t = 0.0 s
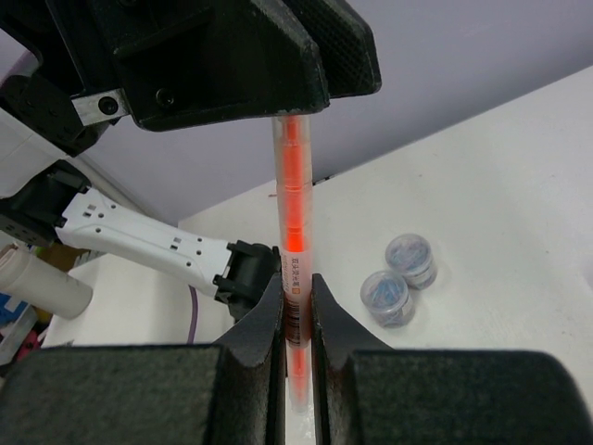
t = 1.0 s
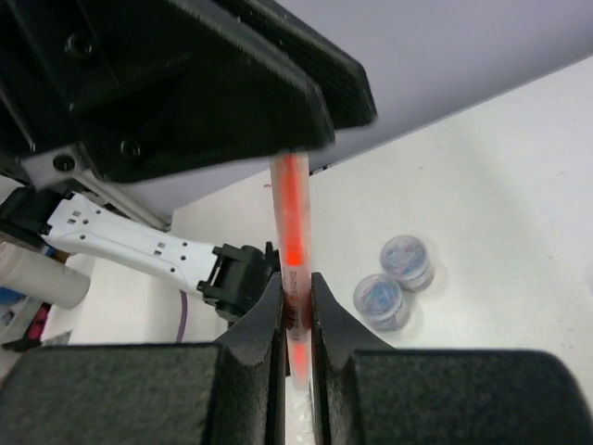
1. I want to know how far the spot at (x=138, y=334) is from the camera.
I'd say 64.5 centimetres.
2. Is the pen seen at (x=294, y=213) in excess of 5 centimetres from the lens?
Yes
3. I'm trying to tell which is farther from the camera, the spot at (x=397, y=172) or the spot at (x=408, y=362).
The spot at (x=397, y=172) is farther.
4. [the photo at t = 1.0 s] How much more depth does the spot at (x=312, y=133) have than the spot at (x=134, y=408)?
Approximately 4.3 centimetres.
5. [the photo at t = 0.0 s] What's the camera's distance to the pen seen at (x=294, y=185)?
11.7 centimetres or so.
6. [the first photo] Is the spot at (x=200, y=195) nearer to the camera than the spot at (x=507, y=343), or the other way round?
The spot at (x=507, y=343) is the nearer one.
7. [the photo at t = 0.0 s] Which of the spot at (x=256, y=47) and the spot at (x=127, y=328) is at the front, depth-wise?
The spot at (x=256, y=47) sits closer.
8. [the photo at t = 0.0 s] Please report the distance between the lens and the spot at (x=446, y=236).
That's 51.5 centimetres.
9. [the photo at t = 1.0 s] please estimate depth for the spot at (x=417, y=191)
It's 54.8 centimetres away.
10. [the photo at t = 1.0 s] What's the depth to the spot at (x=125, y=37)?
The depth is 9.3 centimetres.
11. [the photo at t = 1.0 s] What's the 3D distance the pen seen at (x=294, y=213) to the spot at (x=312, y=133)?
4.8 centimetres or so.
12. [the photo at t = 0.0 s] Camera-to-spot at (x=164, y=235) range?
Maybe 42.2 centimetres.
